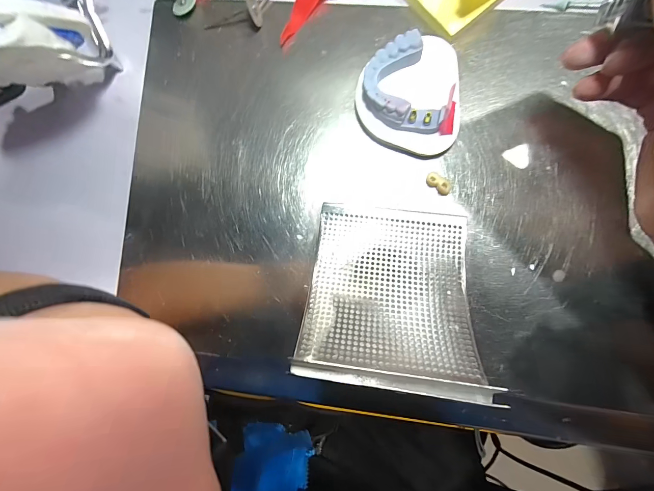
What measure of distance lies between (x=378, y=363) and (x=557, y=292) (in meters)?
0.14

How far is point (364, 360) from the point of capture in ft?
0.51

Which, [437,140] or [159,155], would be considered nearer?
[437,140]

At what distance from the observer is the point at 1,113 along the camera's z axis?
9.26 inches

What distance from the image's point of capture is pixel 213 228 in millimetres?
217

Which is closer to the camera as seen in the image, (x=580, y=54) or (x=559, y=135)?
(x=580, y=54)

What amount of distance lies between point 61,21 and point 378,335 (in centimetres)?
25.2

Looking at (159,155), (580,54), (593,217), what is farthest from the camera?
(159,155)

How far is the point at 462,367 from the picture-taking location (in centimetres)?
15.2

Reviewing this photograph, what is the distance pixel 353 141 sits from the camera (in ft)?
0.68

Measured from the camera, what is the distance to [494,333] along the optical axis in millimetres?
198

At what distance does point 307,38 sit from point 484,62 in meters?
0.13

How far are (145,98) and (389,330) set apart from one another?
0.25m

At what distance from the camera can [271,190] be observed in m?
0.21

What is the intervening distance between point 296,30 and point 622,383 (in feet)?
1.09

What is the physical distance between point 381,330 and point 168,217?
175 mm

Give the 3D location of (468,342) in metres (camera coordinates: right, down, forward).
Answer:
(0.079, 0.054, 0.163)

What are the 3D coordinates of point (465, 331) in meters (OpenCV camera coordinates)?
(0.080, 0.050, 0.168)

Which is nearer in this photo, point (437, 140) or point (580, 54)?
point (580, 54)

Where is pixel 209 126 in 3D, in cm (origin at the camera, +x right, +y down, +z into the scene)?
(-8.9, -9.0, 21.9)

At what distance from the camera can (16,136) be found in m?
0.23

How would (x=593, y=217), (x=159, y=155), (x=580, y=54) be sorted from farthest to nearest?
(x=159, y=155)
(x=593, y=217)
(x=580, y=54)

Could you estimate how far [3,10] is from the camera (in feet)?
0.45
